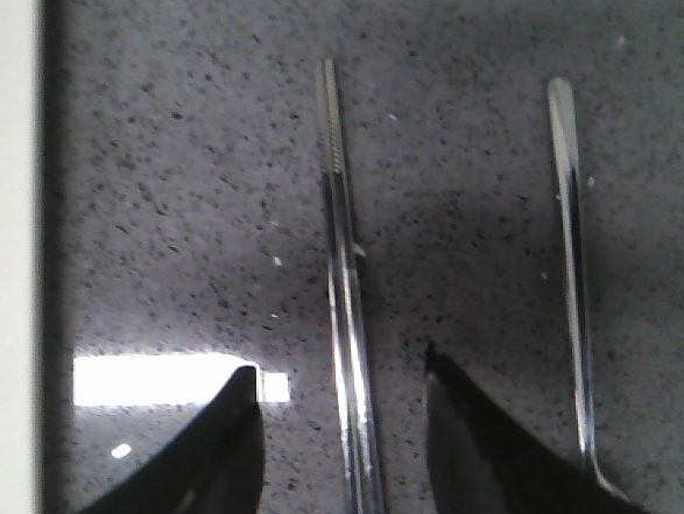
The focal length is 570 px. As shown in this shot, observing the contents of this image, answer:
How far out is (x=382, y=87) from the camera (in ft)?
0.66

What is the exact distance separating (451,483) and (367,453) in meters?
0.12

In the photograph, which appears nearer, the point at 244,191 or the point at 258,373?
the point at 258,373

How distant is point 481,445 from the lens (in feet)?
0.27

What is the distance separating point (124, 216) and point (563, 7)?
17.1cm

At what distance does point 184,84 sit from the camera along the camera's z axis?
199 millimetres

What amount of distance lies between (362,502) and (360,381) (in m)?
0.04

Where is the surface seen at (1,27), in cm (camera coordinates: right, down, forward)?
(-11.5, -7.8, 19.2)

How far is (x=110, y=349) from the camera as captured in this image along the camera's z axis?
0.20m

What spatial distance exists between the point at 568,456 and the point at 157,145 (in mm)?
182

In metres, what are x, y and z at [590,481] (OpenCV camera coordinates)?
(0.030, 0.027, 0.072)

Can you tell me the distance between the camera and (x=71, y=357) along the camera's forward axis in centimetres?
20.0

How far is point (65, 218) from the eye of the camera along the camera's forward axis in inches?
7.81

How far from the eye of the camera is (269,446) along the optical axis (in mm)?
204

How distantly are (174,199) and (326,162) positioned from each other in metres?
0.06

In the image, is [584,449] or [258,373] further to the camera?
[584,449]

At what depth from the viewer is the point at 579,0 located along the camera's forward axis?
20.4 cm

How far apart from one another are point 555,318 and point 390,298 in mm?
59

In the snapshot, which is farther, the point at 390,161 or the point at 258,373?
the point at 390,161

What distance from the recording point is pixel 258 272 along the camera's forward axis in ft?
0.66

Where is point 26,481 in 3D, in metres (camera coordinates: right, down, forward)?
(-0.103, 0.074, 0.189)
